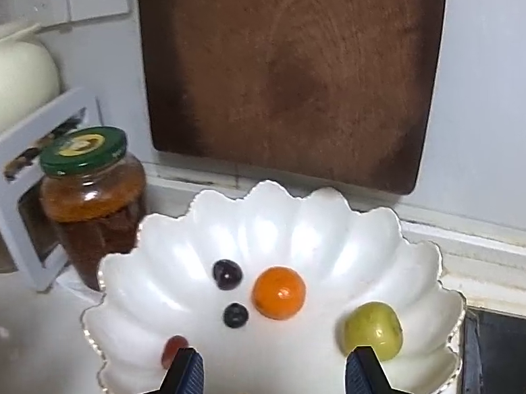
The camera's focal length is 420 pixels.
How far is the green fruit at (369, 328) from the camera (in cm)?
32.0
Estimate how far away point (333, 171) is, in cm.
36.3
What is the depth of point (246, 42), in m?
0.318
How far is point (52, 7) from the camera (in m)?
0.369
